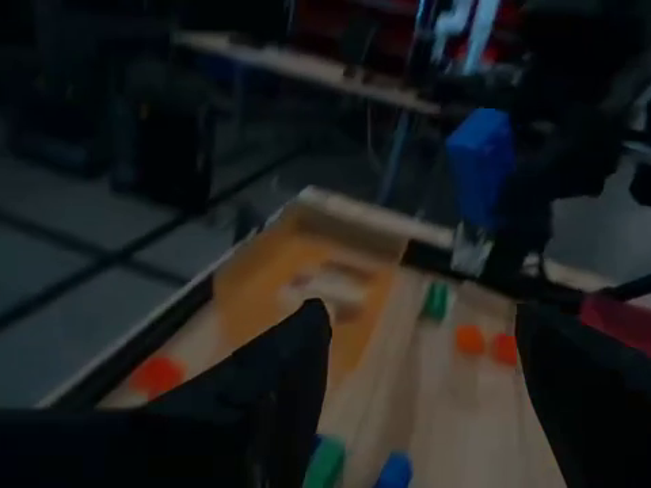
Input: Does dragging the blue block seen at 482,155 leftward take it away from the middle of the image?
Output: no
Input: If the blue block seen at 482,155 tows the green block seen at 327,460 behind it, which way is the pair heading in the image, right or left?
Output: right
Input: If the camera were focused on the green block seen at 327,460, would switching to the blue block seen at 482,155 mean focusing farther away?
Output: no
Input: Relative to the blue block seen at 482,155, does the green block seen at 327,460 belong to the background or the foreground of the shot?
Output: the background
